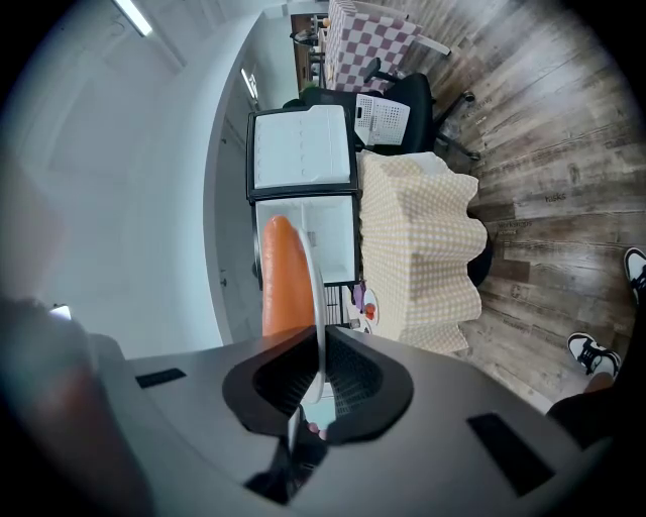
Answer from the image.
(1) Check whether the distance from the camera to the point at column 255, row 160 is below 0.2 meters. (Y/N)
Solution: N
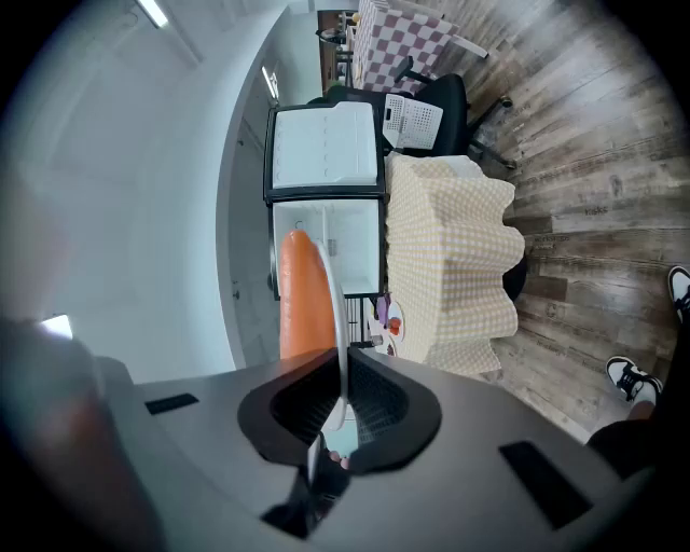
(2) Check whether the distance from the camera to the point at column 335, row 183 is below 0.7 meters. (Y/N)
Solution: Y
